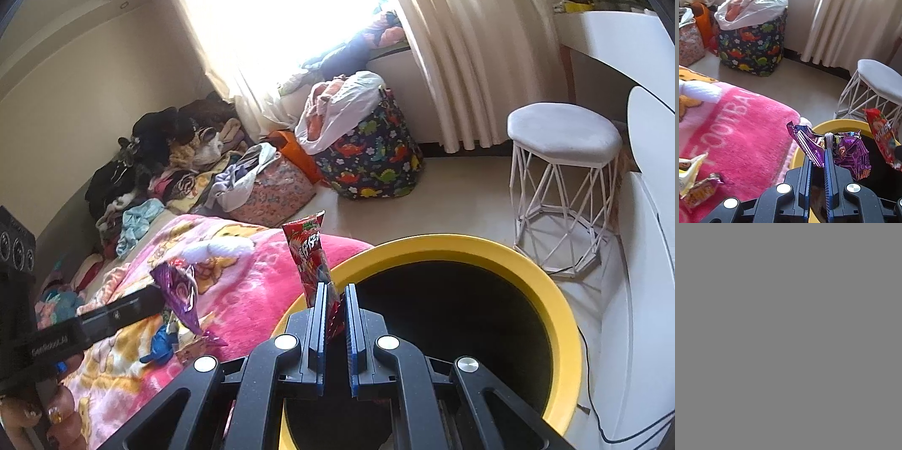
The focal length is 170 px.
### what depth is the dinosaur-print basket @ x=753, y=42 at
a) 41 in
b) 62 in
a

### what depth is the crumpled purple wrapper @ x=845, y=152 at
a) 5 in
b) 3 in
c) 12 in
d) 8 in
a

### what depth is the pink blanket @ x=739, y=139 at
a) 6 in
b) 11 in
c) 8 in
b

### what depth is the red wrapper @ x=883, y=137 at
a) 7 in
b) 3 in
a

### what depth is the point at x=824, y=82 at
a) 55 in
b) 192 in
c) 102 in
a

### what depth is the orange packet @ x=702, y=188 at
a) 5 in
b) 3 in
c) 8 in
c

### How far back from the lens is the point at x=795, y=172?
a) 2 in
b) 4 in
b

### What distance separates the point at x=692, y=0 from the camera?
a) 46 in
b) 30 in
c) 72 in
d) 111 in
a

